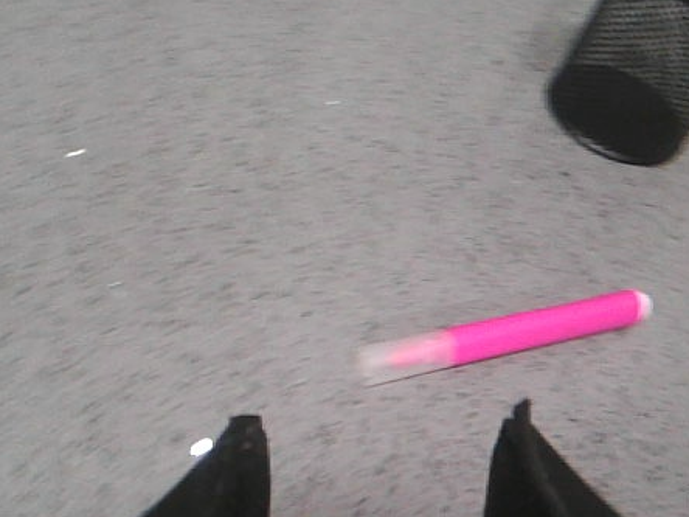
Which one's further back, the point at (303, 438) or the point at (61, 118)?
point at (61, 118)
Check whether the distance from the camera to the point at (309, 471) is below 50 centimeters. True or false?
True
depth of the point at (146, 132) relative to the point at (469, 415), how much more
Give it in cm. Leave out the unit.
6.1
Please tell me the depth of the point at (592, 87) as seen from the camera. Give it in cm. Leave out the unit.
39.0
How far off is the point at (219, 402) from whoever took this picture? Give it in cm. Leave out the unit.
27.1
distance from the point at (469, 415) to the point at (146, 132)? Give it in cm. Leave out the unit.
18.7
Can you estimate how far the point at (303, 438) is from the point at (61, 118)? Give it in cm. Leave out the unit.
17.9
